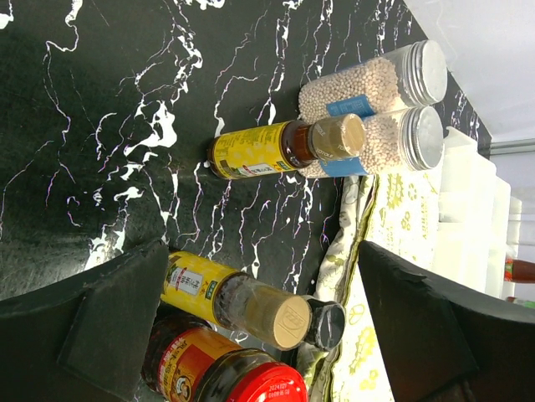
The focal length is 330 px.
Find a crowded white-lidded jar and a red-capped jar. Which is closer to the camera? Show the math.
Crowded white-lidded jar: at (407, 77), depth ≈ 29.1 cm
Red-capped jar: at (192, 364), depth ≈ 21.6 cm
Compare the depths: 21.6 < 29.1
Closer: red-capped jar
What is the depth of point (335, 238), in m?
0.428
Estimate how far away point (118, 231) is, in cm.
25.9
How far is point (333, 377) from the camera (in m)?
0.377
